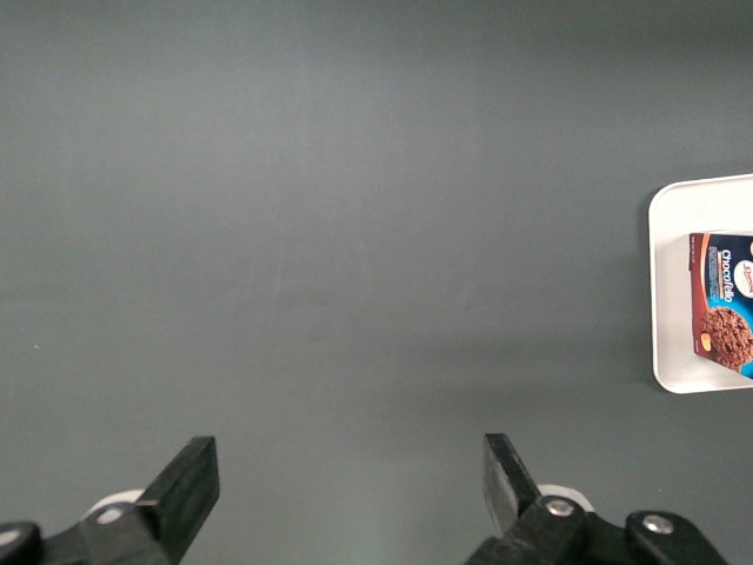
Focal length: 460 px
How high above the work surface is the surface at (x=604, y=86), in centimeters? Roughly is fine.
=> 0
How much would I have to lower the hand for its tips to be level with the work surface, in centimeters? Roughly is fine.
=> 42
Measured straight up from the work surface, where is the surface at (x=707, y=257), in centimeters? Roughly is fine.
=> 4
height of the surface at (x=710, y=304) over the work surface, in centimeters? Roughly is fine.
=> 4
